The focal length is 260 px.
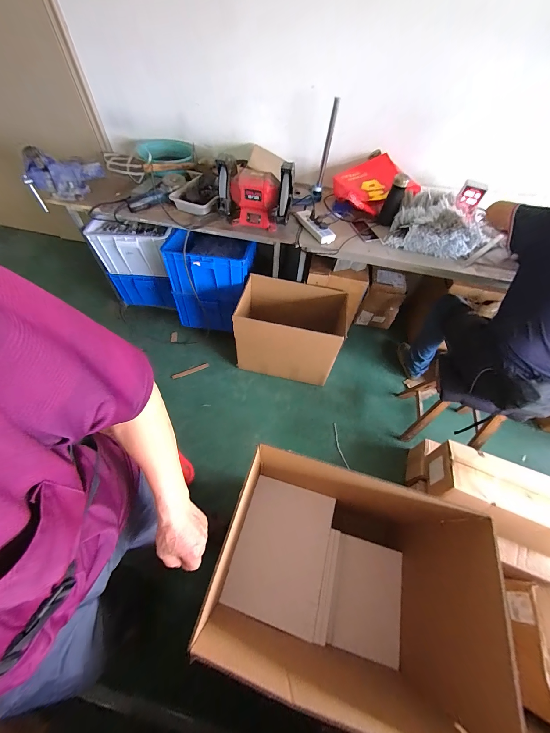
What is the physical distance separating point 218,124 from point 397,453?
181.3 cm

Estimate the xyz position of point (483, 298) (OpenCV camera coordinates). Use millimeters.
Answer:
(1010, -328, 1259)

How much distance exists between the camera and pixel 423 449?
118.6cm

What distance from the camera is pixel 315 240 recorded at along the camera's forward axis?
1.117 metres

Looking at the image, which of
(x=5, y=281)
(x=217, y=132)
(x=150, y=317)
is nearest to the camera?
(x=5, y=281)

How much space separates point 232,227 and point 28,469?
1.160 meters

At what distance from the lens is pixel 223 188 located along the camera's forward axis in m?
1.013

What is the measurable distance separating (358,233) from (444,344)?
0.687 m

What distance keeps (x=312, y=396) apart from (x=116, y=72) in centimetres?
164.3

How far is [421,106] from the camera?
3.359ft

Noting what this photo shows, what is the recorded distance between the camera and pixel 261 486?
43.17 inches

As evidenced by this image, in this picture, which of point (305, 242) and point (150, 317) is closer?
point (305, 242)

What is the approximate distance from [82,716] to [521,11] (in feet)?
7.450

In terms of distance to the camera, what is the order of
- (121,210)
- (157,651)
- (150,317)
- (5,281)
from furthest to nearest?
1. (150,317)
2. (121,210)
3. (157,651)
4. (5,281)

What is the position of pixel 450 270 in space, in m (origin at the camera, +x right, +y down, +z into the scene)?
(0.741, -0.404, 1.097)

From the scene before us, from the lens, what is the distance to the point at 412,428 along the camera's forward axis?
1254mm

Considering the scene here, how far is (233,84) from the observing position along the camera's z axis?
3.394 feet

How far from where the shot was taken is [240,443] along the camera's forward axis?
1.233 m

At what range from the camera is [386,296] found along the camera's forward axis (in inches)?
58.28

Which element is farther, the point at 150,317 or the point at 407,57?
the point at 150,317

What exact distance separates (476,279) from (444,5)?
830 mm

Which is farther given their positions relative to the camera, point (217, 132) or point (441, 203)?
point (217, 132)

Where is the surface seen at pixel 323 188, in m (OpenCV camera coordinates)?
(0.250, -0.910, 1.330)
